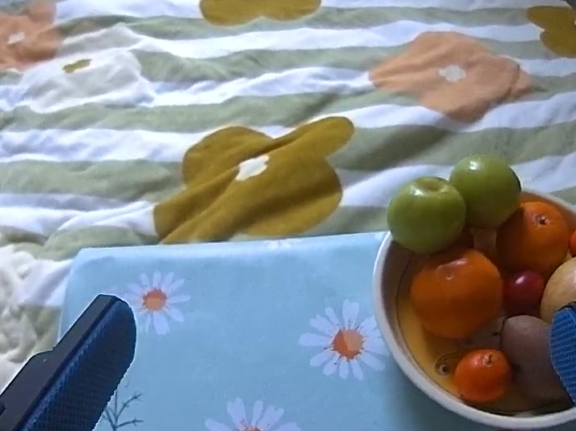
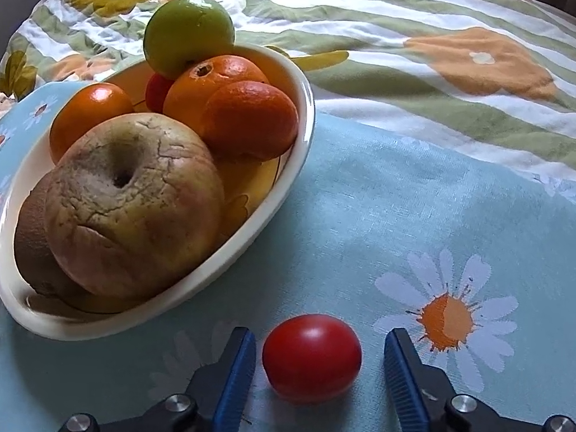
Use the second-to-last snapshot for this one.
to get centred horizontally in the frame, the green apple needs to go left.
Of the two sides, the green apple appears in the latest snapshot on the left.
